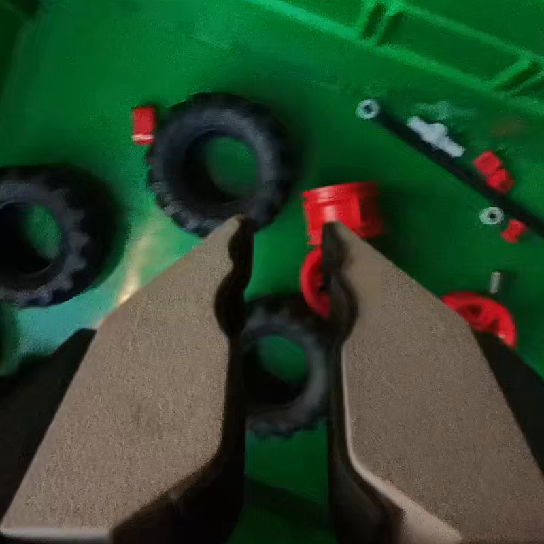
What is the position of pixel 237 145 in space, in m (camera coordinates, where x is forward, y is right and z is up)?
(0.224, -0.014, 0.052)

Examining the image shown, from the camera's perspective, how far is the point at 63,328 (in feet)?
0.769

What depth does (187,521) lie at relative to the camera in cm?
6.9

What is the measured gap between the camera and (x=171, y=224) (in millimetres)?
230

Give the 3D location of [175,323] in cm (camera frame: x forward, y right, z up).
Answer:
(9.6, -1.7, -0.9)

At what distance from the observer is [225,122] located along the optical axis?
0.663ft

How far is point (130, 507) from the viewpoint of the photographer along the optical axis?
67 millimetres

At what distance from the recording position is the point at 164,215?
230 millimetres

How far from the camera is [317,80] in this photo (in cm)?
22.1

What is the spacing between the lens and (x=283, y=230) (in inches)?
9.00

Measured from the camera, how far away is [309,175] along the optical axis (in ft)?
0.746
